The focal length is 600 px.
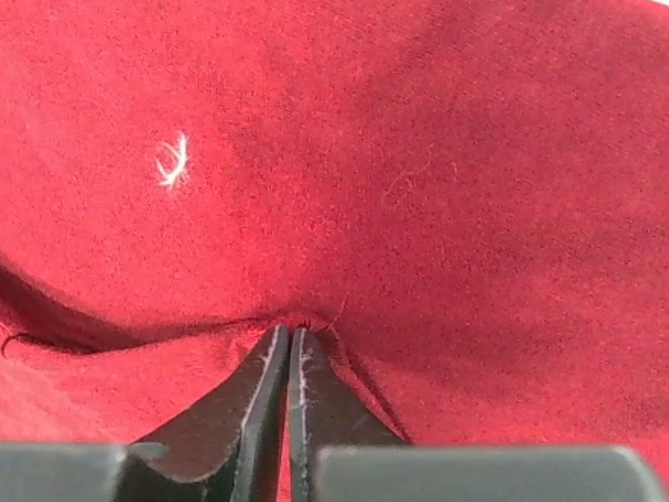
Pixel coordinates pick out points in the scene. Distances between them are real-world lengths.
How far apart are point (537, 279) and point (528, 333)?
1.4cm

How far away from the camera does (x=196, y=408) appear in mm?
90

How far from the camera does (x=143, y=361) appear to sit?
6.65 inches

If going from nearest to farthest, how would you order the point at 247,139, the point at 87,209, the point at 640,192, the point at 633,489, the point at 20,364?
the point at 633,489, the point at 640,192, the point at 247,139, the point at 87,209, the point at 20,364

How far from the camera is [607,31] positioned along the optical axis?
0.342 feet

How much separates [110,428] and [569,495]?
0.188 meters

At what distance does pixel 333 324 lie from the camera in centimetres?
14.9

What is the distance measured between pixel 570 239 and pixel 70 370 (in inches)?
5.63

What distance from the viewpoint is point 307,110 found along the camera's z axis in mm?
127

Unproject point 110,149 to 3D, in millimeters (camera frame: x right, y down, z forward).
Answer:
(-56, -25, 148)

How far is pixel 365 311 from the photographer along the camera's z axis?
14.4 cm

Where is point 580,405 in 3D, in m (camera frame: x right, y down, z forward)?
(0.056, 0.036, 0.137)

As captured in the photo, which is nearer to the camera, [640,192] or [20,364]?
[640,192]

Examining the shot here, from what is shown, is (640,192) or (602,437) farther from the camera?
(602,437)

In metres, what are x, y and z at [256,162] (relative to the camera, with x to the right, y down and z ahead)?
(-0.018, -0.020, 0.136)

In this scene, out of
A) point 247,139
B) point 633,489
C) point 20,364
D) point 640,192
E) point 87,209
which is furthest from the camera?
point 20,364

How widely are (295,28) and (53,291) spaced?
0.111 meters

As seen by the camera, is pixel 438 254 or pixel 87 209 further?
pixel 87 209

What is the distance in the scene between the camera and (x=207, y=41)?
0.417ft

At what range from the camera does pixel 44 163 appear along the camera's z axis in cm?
15.7

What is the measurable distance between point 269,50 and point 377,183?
3.5cm

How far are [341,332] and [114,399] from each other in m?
0.081

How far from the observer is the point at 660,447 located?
134mm
